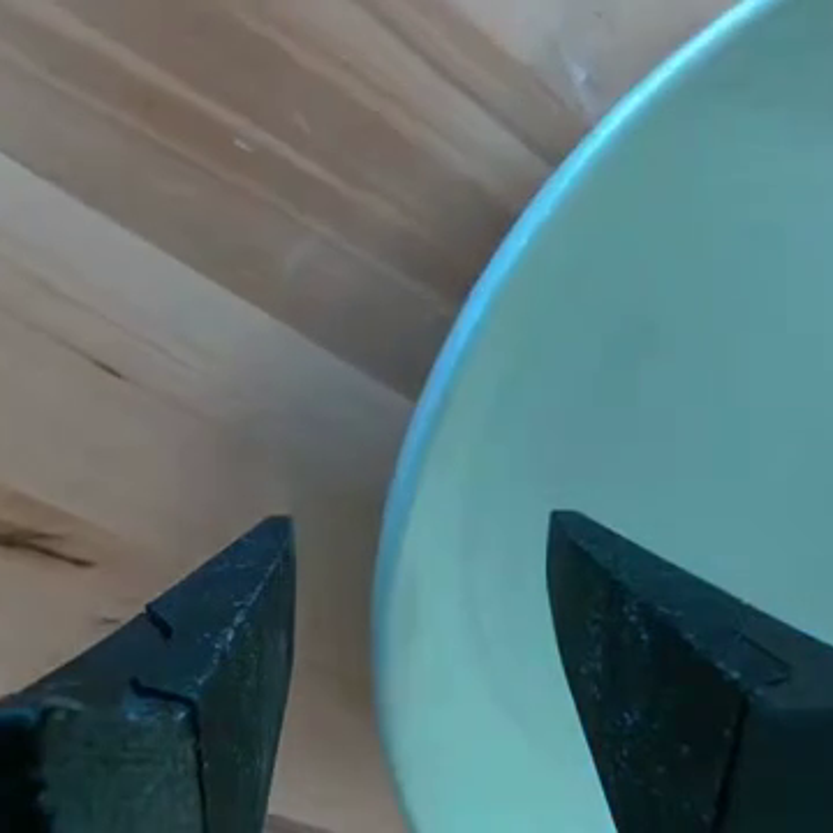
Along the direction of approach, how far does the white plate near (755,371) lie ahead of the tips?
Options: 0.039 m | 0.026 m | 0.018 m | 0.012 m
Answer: 0.039 m
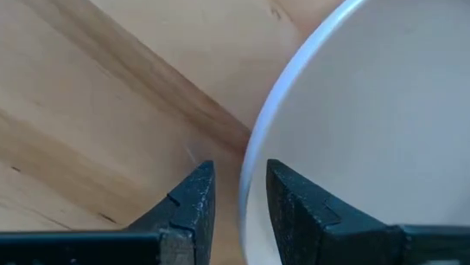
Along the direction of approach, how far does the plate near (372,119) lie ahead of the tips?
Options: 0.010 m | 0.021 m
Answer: 0.021 m
